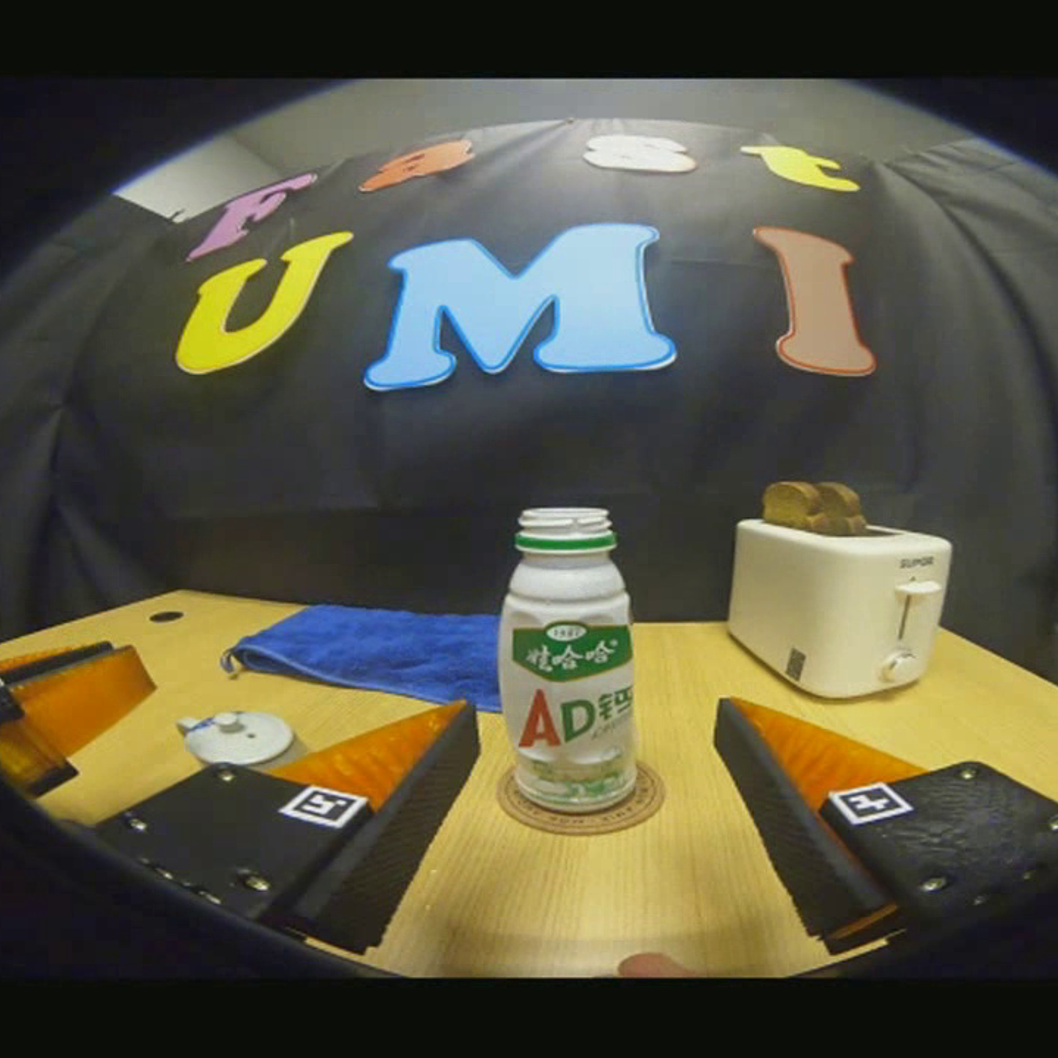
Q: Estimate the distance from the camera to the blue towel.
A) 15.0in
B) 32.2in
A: A
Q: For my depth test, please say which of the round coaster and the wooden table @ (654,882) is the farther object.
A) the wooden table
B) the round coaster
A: B
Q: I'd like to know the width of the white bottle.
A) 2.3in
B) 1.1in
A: A
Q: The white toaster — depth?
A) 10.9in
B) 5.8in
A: A
